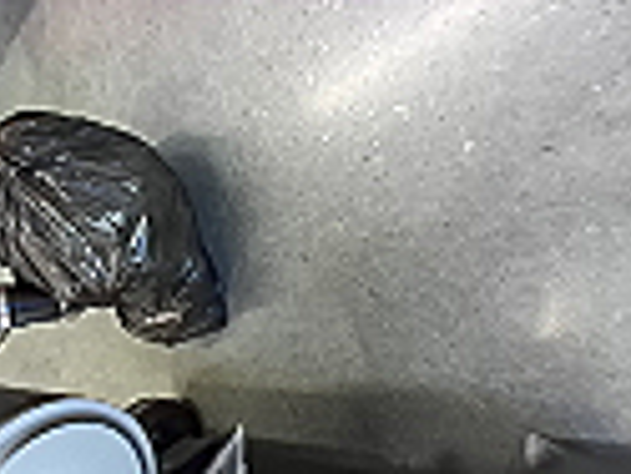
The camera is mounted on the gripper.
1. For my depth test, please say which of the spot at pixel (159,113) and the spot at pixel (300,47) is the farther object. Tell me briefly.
the spot at pixel (159,113)
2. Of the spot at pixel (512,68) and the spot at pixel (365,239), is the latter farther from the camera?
yes
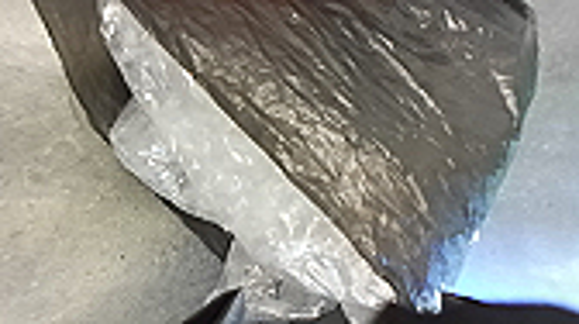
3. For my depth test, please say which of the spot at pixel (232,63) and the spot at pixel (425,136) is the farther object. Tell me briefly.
the spot at pixel (425,136)
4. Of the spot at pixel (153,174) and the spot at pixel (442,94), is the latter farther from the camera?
no
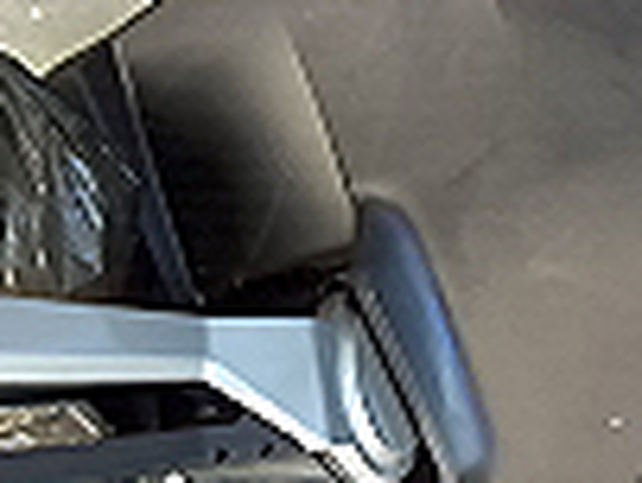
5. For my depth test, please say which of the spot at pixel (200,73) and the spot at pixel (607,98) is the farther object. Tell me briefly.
the spot at pixel (200,73)
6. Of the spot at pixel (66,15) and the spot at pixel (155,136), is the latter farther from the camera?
no
